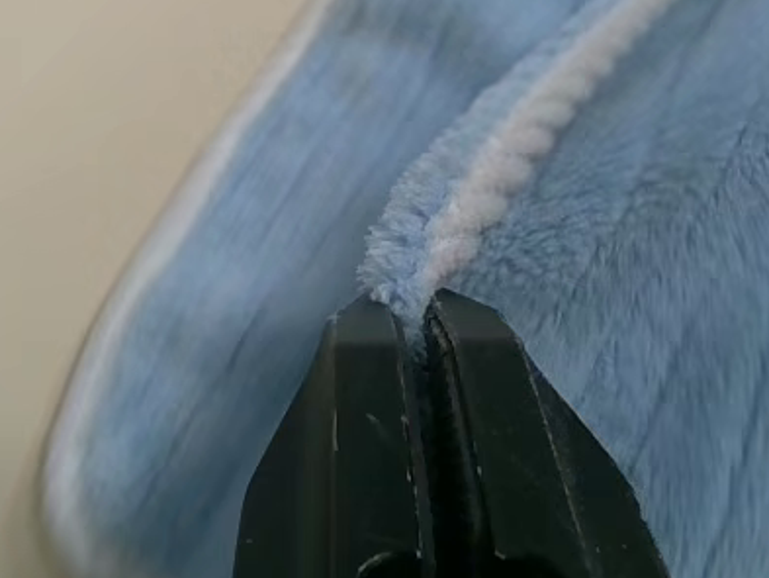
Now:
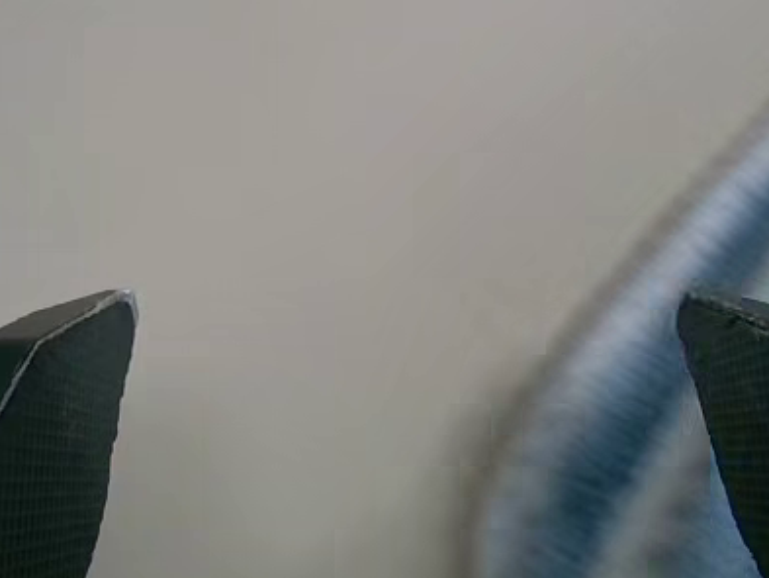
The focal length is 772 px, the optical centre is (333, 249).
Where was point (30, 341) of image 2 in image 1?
on the gripper
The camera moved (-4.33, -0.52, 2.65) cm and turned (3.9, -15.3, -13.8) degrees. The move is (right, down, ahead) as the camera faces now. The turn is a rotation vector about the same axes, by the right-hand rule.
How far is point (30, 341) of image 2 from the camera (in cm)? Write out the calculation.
Match in image 1: it moves with the camera, so can't triangulate
Estimated depth: about 7.5 cm
